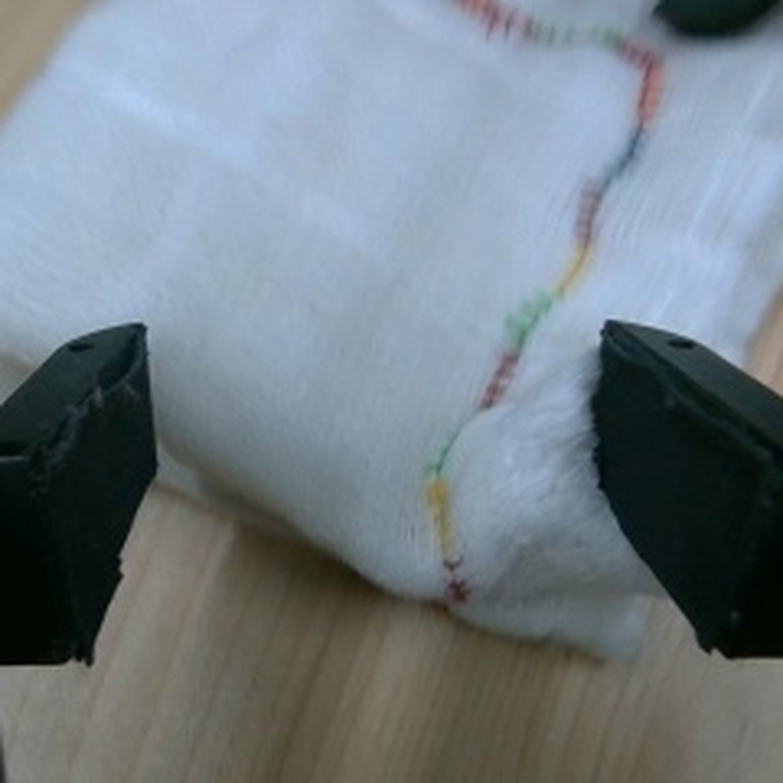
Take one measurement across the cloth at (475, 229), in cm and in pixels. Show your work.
Physical size ~ 12.2 cm
Edges: (59, 51), (746, 346)
Apparent size = sqrt((746 - 59)**2 + (346 - 51)**2) = 748 px
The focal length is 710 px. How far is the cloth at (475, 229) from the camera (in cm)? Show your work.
Depth = focal length * physical size / apparent size = 710 * 12.2 / 748 = 11.6 cm
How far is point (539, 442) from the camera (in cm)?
9.2
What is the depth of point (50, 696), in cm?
11.5
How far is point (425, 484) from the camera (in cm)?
10.7
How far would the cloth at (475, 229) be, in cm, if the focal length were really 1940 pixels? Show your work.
Depth = focal length * physical size / apparent size = 1940 * 12.2 / 748 = 31.6 cm
